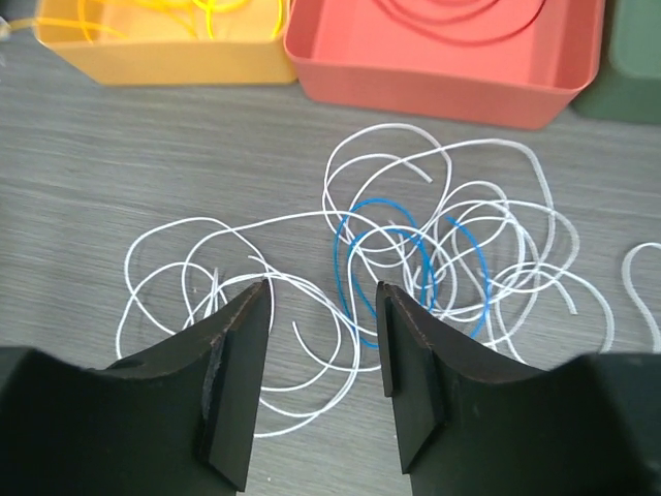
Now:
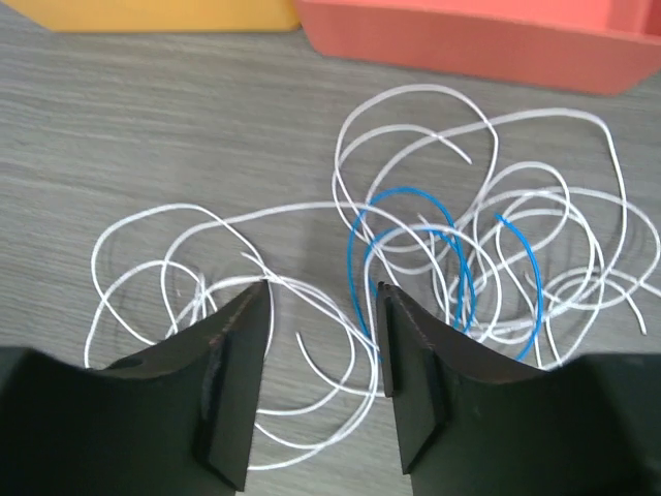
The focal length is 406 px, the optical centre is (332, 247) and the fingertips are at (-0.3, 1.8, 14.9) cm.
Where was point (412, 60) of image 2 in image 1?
[383, 105]
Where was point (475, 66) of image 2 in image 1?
[429, 108]
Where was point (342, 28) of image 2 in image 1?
[328, 81]
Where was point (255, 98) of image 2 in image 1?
[261, 134]
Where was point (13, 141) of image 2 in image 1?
[64, 169]
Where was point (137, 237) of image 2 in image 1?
[162, 244]
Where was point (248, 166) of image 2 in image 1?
[255, 187]
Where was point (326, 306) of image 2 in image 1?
[318, 296]
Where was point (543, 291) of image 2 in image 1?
[491, 280]
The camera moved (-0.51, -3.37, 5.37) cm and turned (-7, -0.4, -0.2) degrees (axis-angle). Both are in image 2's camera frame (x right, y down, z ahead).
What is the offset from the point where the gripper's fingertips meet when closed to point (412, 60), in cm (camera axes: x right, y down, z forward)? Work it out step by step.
In image 1: (383, 105)
Lens distortion: small
Without the rotation = (383, 105) rotated by (7, 0.4, 0.2) degrees = (389, 47)
Parallax in x = 389 - 412 = -23 px
Pixels from centre = 389 - 332 = 57 px
Depth = (focal length · move right - pixels from centre · move ahead) / parallax = (406 · (-0.51) - 57 · 5.37) / (-23) = (-207.06 - 306.09) / (-23) = -513.15 / (-23) = 22.3 cm
Right of the camera ≈ 4.5 cm
Down from the camera ≈ -10.4 cm
Offset = (right, down, depth) - fingertips = (4.5, -10.4, 22.3) - (-0.3, 1.8, 14.9) = (4.8, -12.2, 7.4) cm
Between the fingers? no
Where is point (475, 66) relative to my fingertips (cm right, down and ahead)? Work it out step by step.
In image 1: (429, 108)
Lens distortion: small
Without the rotation = (429, 108) rotated by (7, 0.4, 0.2) degrees = (438, 50)
Parallax in x = 438 - 475 = -37 px
Pixels from centre = 438 - 332 = 106 px
Depth = (focal length · move right - pixels from centre · move ahead) / parallax = (406 · (-0.51) - 106 · 5.37) / (-37) = (-207.06 - 569.22) / (-37) = -776.28 / (-37) = 21.0 cm
Right of the camera ≈ 7.5 cm
Down from the camera ≈ -9.5 cm
Offset = (right, down, depth) - fingertips = (7.5, -9.5, 21.0) - (-0.3, 1.8, 14.9) = (7.8, -11.3, 6.1) cm
Between the fingers? no
